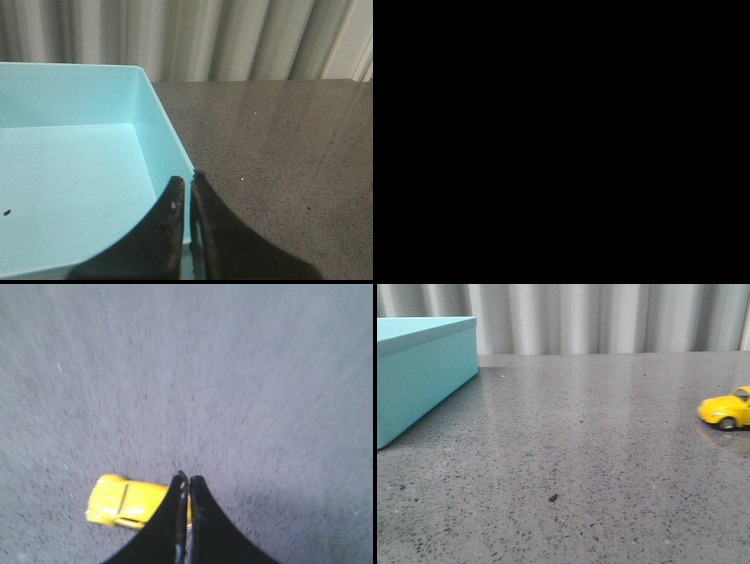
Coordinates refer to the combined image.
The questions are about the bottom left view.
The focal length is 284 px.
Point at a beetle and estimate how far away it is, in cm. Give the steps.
Pixel: (125, 502)
Edges: (121, 525), (131, 480)
Size in pixels = √((131 - 121)² + (525 - 480)²) = 46 px
Physical size ≈ 4.5 cm
Distance from the camera = focal length × physical size / size in pixels = 284 × 4.5 / 46 = 27.8 cm
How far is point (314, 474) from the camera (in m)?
0.337
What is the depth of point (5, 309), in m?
0.417
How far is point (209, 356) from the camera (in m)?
0.411
